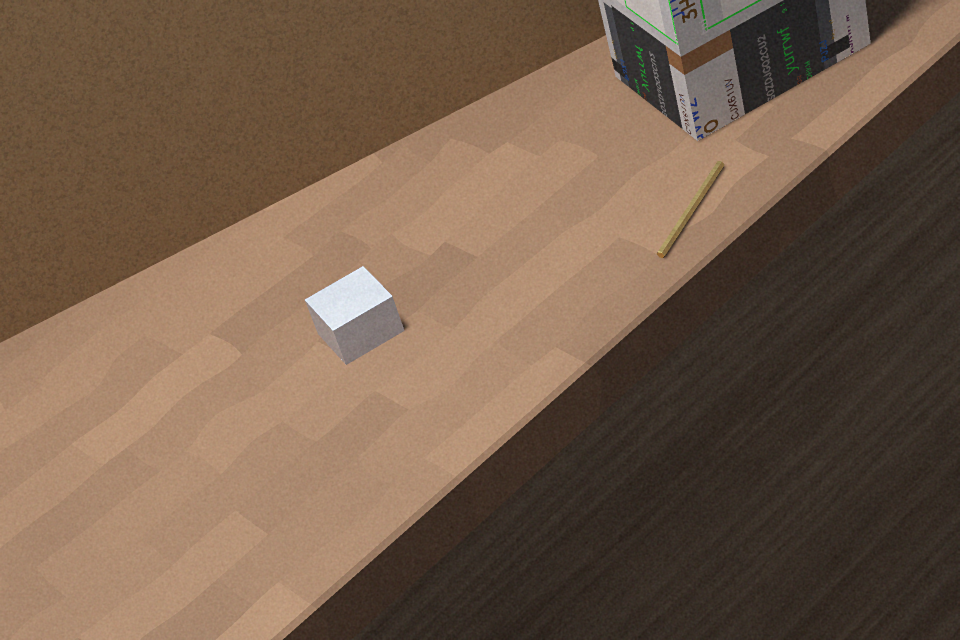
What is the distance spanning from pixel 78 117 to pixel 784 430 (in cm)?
87.9

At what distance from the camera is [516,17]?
93.1cm

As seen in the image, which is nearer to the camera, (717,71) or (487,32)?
(717,71)

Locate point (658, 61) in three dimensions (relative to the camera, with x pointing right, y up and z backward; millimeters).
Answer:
(77, 111, -880)

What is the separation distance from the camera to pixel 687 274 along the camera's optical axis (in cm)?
82.7

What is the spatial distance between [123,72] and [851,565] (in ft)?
2.702

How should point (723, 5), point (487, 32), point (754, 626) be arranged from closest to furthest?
point (723, 5) → point (487, 32) → point (754, 626)

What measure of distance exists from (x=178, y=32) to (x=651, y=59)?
0.663 feet

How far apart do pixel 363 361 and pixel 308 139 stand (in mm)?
130

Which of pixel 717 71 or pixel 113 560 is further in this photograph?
pixel 717 71

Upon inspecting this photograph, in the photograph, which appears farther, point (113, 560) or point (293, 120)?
point (293, 120)

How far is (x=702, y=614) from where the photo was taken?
1501 mm

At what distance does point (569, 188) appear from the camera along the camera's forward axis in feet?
2.899

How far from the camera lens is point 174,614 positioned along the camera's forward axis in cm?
75.6

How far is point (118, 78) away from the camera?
2.798ft

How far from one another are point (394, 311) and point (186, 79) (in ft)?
0.451

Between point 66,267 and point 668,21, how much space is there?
0.917ft

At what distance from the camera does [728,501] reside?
5.164 ft

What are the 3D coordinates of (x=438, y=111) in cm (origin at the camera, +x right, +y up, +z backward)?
(-1.9, 9.5, -93.9)

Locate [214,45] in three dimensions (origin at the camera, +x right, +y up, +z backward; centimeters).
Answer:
(-11.2, 11.6, -86.6)

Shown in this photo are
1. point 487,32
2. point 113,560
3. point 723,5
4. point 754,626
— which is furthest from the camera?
point 754,626

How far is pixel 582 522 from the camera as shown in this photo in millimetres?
1592

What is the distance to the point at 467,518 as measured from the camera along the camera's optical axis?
30.93 inches
